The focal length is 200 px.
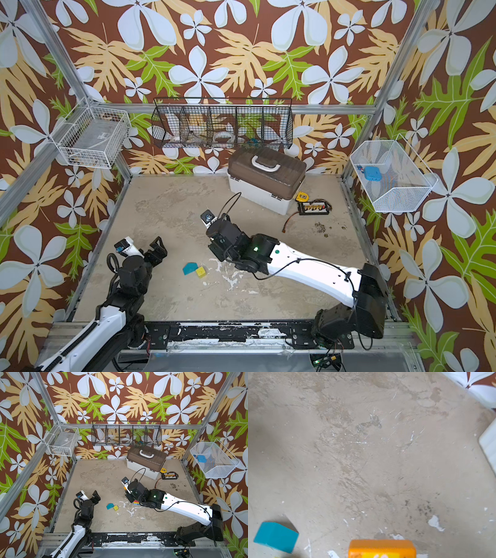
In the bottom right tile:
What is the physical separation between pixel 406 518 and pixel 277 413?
0.306 metres

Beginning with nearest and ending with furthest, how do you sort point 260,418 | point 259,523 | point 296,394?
point 259,523, point 260,418, point 296,394

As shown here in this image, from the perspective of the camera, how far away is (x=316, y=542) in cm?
30.8

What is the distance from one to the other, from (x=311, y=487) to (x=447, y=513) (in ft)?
0.808

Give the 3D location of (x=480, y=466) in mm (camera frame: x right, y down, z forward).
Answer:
(231, 3, 425)

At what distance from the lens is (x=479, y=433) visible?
46.7 cm

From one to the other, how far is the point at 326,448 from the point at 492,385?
431 mm

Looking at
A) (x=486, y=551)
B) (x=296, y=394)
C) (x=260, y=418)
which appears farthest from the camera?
(x=296, y=394)

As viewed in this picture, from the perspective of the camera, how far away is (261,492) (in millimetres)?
331

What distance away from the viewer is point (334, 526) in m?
0.322

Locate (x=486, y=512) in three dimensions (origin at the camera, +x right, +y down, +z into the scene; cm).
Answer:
(21.9, 8.5, 37.6)

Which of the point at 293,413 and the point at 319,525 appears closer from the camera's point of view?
the point at 319,525

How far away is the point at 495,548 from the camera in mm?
345

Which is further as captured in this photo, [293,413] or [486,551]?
[293,413]

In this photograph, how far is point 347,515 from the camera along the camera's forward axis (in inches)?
13.15

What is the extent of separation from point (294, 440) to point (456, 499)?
321 millimetres

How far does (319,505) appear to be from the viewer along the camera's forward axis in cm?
33.5

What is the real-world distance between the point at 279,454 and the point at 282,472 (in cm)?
3.5

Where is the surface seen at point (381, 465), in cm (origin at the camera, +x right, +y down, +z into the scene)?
(1.9, 0.2, 38.9)

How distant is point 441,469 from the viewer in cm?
40.5

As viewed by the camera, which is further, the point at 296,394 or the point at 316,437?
the point at 296,394

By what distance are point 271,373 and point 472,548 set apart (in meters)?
0.509

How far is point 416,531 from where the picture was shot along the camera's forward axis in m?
0.339
